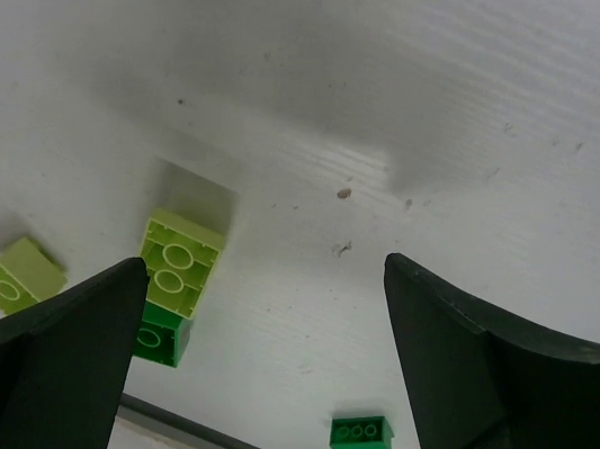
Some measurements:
Prompt: Give the distance from the end effector fingertips to the lime brick at pixel [179, 260]. Answer in cm.
Response: Approximately 5.1 centimetres.

Prompt: left shift needed to align gripper with the small green brick at pixel [361, 434]? Answer yes or no.
Response: No.

Prompt: what is distance of the small green brick at pixel [361, 434] to the camera
Answer in cm.
Response: Approximately 24.3 centimetres.

